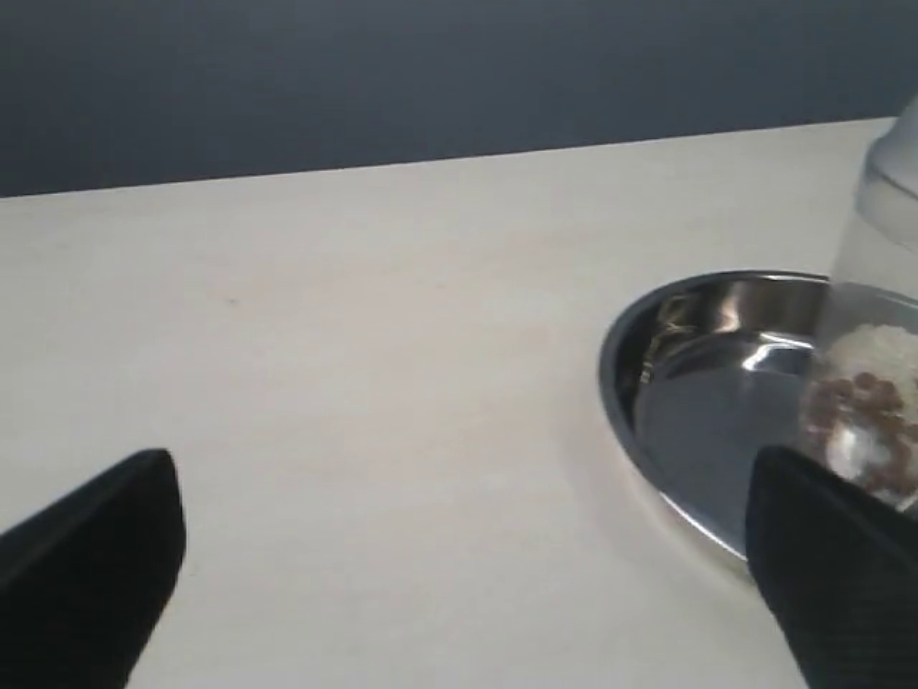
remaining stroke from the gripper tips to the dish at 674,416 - 0.230 m.
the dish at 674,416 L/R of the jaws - Right.
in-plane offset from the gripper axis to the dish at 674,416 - 0.114 m right and 0.111 m down.
